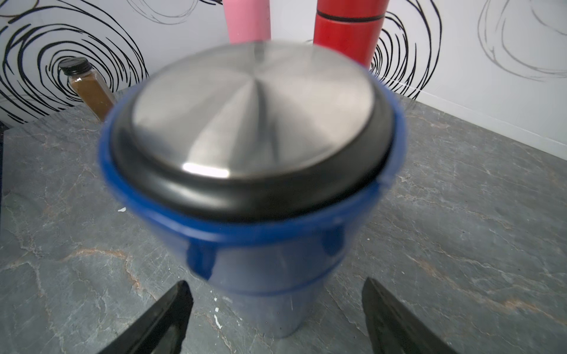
Who's closer to the camera, the surface at [135, 253] or the surface at [217, 342]?
the surface at [217, 342]
Which one is less deep in the scene, the surface at [403, 272] or the surface at [118, 63]?
the surface at [403, 272]
Distance between the surface at [103, 92] and the surface at [135, 253] please
(Unit: inches)
12.6 inches
What depth does the camera see the surface at [103, 92] at? (Unit: inches)
15.1 inches
